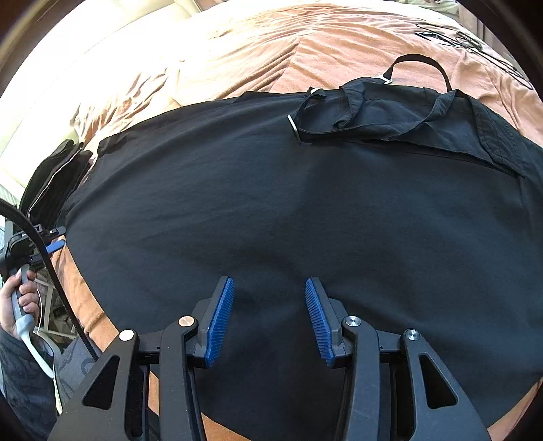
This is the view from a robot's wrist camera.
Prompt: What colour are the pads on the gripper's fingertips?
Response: Blue

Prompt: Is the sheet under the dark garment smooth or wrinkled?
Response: Wrinkled

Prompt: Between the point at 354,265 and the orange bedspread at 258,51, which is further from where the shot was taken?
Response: orange bedspread at 258,51

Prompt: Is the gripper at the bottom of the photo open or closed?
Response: The gripper is open.

